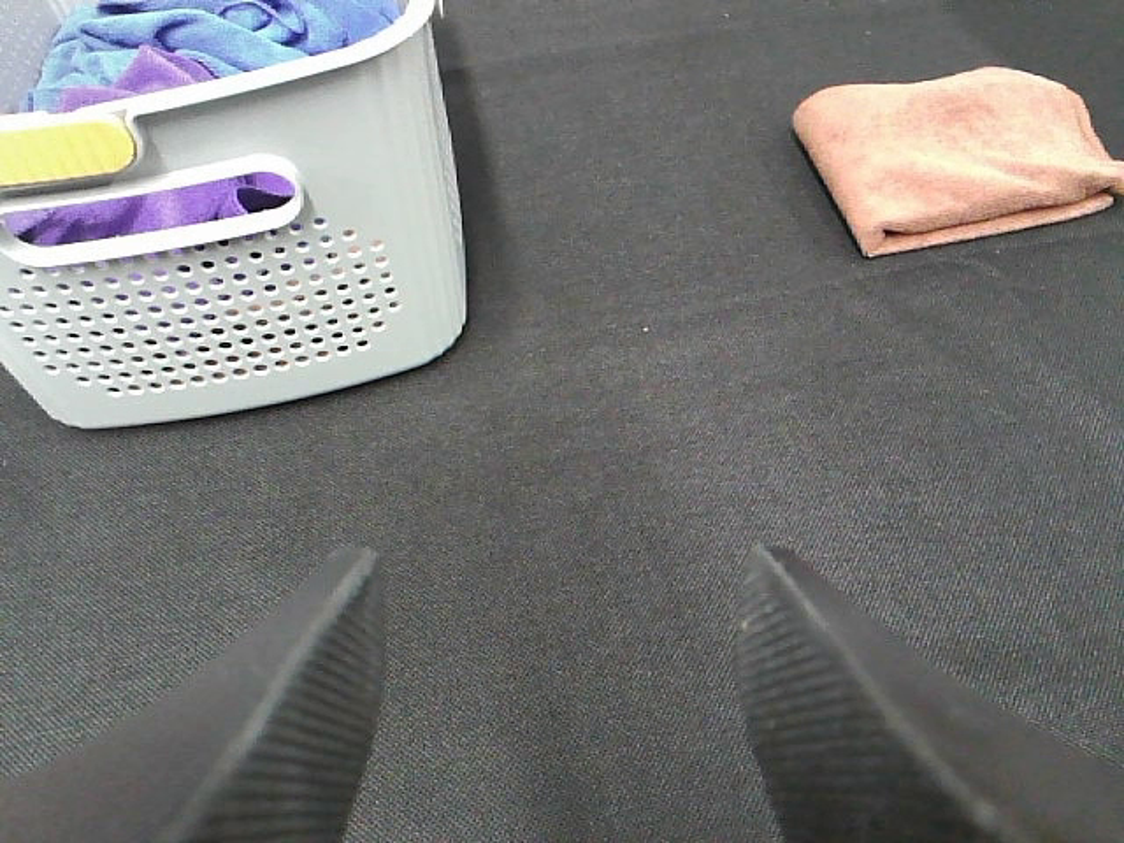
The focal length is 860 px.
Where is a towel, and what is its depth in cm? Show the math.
Position in the image: (989, 150)
Endpoints: (823, 177), (1091, 128)
Span in the image = √((1091 - 823)² + (177 - 128)²) = 272 px
Real span ≈ 17.0 cm
Distance from the camera = focal length · real span / span in the image = 860 · 17.0 / 272 = 53.8 cm
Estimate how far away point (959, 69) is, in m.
0.630
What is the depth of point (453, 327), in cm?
46.5
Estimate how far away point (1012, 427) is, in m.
0.428
